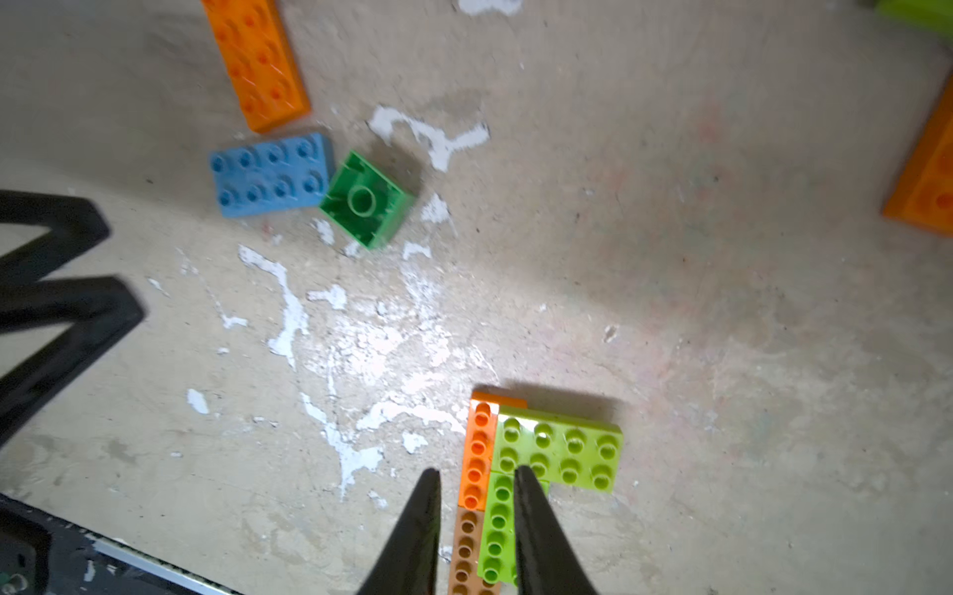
Operator: What's the grasp width for the lime green studded plastic brick at pixel (571, 449)? Measure in centimeters.
Robot: 3.4
Operator: Guess the length of the lime green studded plastic brick at pixel (571, 449). Measure in centimeters.
Robot: 6.2
